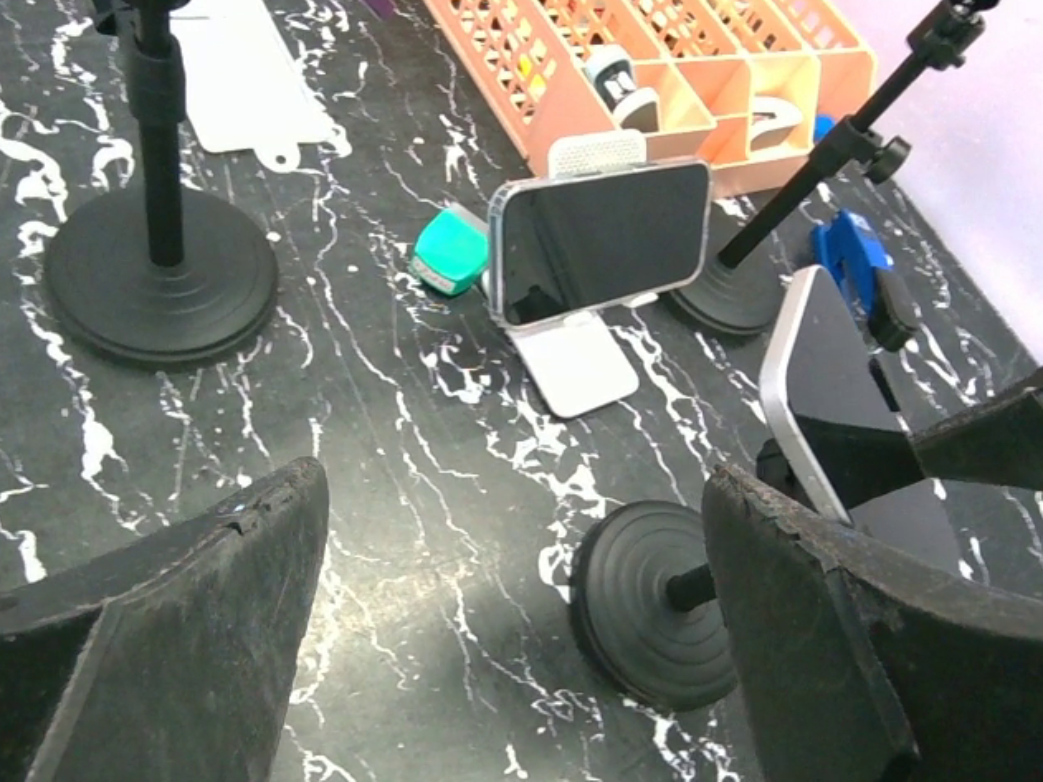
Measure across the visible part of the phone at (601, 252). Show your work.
Actual span ≈ 7.4 cm
Edge pixels: (591, 174), (609, 305)
Span in pixels = √((609 − 591)² + (305 − 174)²) = 132 px
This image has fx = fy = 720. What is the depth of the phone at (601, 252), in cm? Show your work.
Distance = focal length × actual span ÷ span in pixels = 720 × 7.4 ÷ 132 = 40.4 cm
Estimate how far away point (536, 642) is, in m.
0.36
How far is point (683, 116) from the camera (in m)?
0.49
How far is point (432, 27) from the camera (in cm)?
56.2
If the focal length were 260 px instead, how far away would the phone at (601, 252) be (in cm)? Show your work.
Distance = focal length × actual span ÷ span in pixels = 260 × 7.4 ÷ 132 = 14.6 cm
